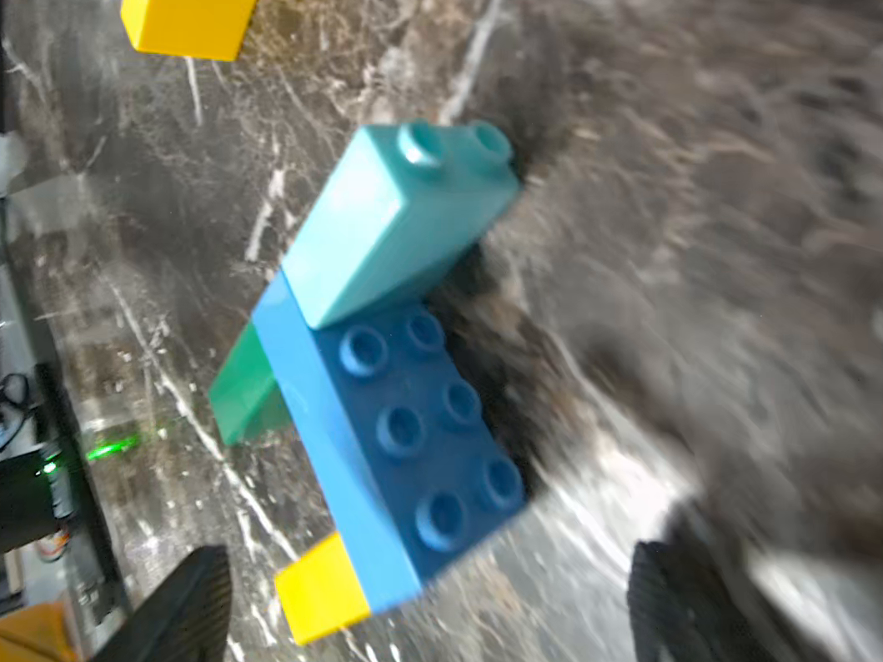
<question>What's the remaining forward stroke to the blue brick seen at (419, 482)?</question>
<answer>The forward offset of the blue brick seen at (419, 482) from the gripper's fingertips along the gripper's axis is 0.014m.</answer>
